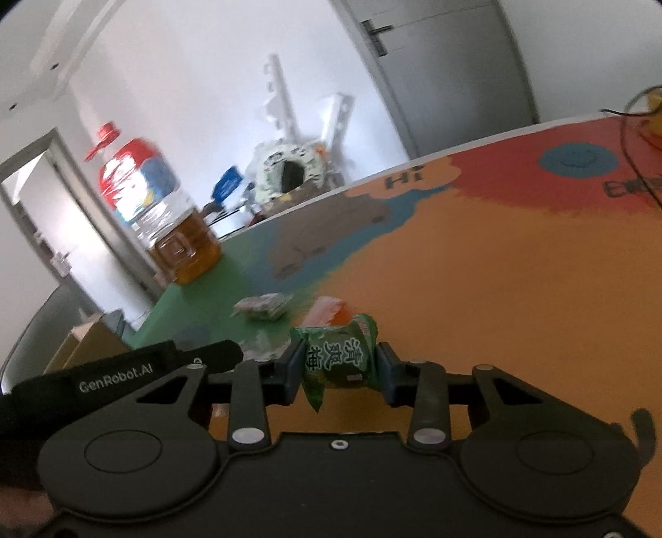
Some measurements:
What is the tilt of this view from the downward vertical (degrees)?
59°
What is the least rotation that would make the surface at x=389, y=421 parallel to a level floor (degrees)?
0°
